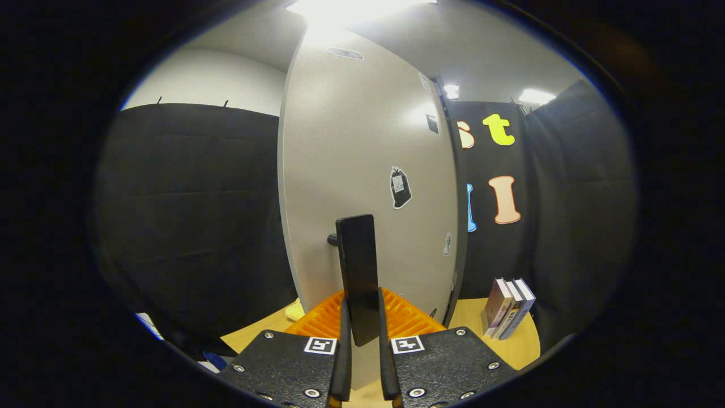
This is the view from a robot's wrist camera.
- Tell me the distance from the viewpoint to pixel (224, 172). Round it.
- About 80 cm.
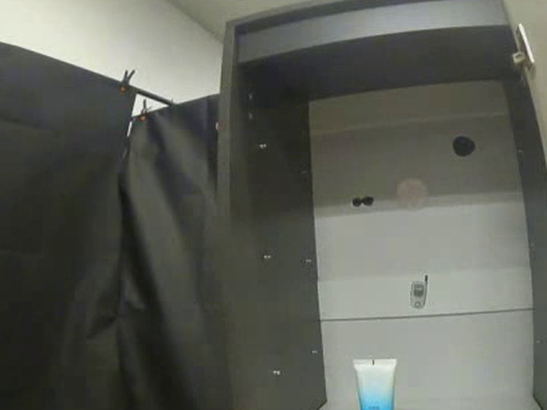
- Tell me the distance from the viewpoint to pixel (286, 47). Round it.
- About 55 cm.
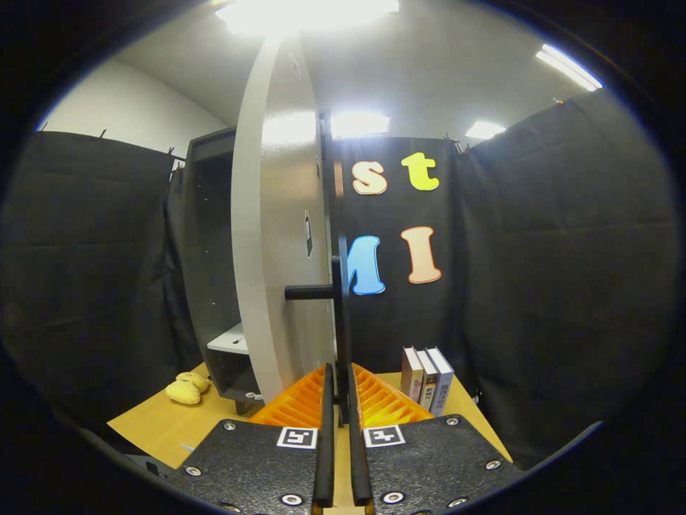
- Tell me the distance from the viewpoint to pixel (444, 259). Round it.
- About 93 cm.
